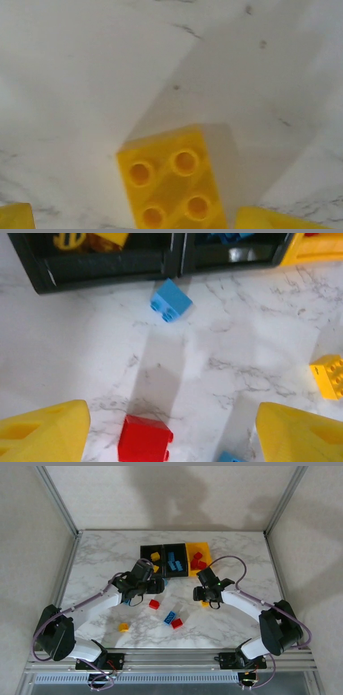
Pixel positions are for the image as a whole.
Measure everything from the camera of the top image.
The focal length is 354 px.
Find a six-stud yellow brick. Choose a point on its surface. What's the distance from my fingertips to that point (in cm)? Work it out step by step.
Where the fingertips would meet: at (134, 223), depth ≈ 9.3 cm
Six-stud yellow brick: at (179, 198), depth ≈ 12.3 cm
Ahead = object depth - fingertip depth = 12.3 - 9.3 = 3.0 cm
Right of the fingertips ≈ 1.6 cm
Down from the fingertips ≈ 0.3 cm
Straight-line distance = sqrt(ahead^2 + right^2 + down^2) = sqrt(3.0^2 + 1.6^2 + 0.3^2) = 3.4 cm
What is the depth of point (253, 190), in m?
0.14
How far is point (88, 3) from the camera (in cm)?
14.3
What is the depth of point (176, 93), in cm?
14.1
